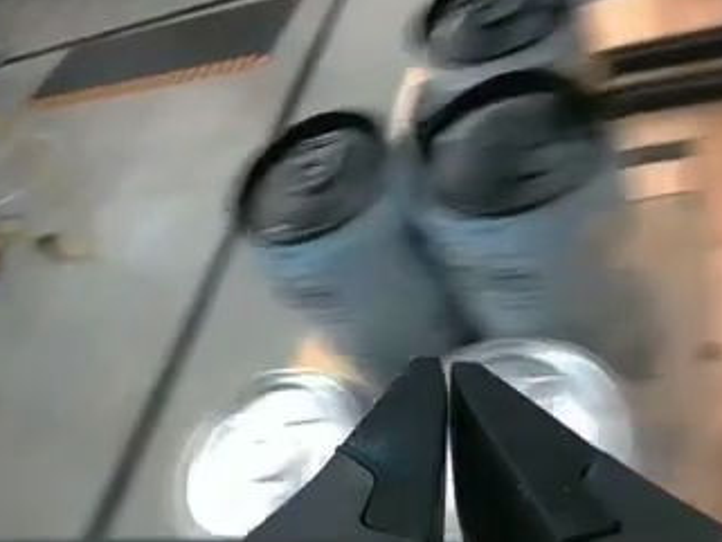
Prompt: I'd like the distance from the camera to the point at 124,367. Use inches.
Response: 77.7 inches.

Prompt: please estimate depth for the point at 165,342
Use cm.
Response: 197.0 centimeters.

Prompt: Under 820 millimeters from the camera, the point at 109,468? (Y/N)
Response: N.

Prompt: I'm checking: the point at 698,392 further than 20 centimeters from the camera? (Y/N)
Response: Y.

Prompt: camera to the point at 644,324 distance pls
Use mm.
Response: 209 millimeters.

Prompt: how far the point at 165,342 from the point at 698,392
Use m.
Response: 1.707 meters.

